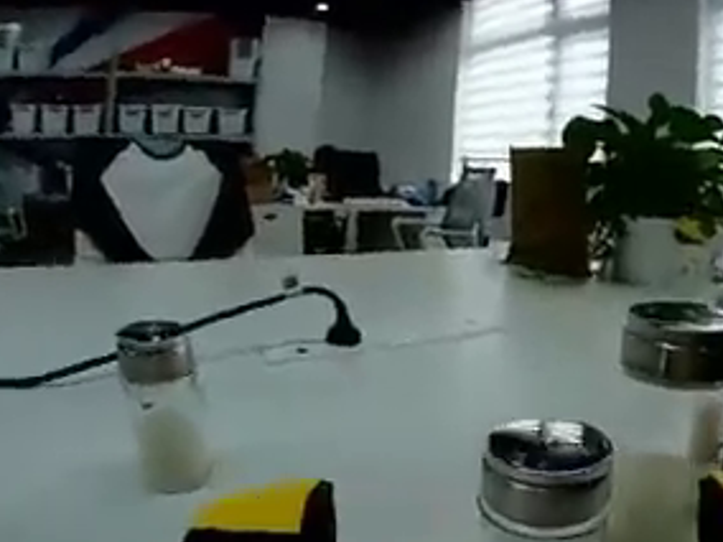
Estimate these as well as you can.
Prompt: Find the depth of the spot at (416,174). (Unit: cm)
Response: The spot at (416,174) sits about 493.5 cm away.

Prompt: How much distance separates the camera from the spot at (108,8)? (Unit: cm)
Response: 436.2 cm or so.

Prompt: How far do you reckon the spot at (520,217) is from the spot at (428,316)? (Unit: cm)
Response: Straight line: 48.4 cm.

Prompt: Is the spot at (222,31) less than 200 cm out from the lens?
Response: no

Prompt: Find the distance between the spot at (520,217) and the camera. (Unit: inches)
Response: Its depth is about 41.4 in.

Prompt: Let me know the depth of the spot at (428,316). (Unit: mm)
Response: Looks like 665 mm.

